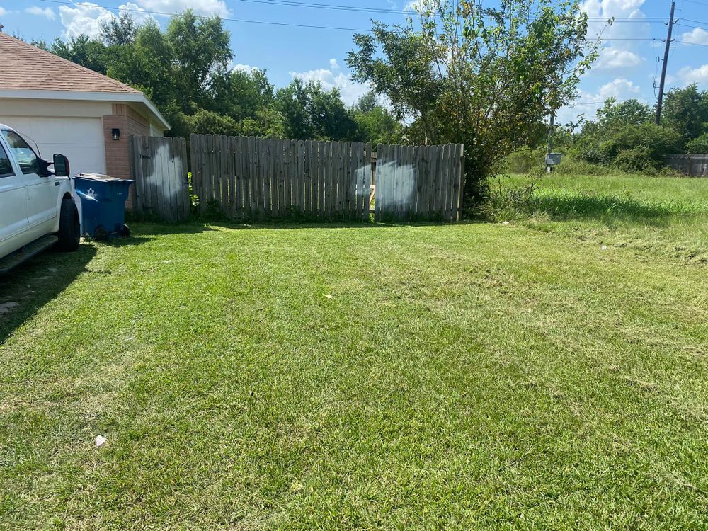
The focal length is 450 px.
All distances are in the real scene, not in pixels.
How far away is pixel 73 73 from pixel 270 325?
9.08 m

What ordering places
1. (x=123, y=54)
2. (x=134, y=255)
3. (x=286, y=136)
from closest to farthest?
(x=134, y=255) → (x=123, y=54) → (x=286, y=136)

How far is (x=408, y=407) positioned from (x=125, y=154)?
29.3ft

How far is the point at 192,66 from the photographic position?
44312 millimetres

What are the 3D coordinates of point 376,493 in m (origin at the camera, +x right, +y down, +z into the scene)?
(0.10, 1.03, 2.03)

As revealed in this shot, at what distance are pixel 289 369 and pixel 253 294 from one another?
5.47 feet

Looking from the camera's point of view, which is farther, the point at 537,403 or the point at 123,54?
the point at 123,54

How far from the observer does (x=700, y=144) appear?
3972 cm

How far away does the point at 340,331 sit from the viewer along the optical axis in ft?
12.2

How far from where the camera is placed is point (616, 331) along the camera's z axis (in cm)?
380

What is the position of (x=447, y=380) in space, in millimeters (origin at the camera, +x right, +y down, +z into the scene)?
(618, 763, 2982)

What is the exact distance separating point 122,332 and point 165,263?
2.32 meters

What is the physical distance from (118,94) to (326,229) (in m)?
4.98

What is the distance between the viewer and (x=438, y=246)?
7289 millimetres

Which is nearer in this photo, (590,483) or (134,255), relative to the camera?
(590,483)

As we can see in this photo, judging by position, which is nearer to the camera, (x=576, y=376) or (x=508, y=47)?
(x=576, y=376)

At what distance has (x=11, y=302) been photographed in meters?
4.22

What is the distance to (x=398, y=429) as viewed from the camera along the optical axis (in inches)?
97.6

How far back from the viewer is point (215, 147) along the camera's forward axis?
9.57 m

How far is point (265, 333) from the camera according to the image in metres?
3.65

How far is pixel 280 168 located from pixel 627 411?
855 centimetres

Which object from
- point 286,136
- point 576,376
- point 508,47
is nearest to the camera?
point 576,376

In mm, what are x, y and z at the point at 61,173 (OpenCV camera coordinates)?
(-3931, -1234, 6051)
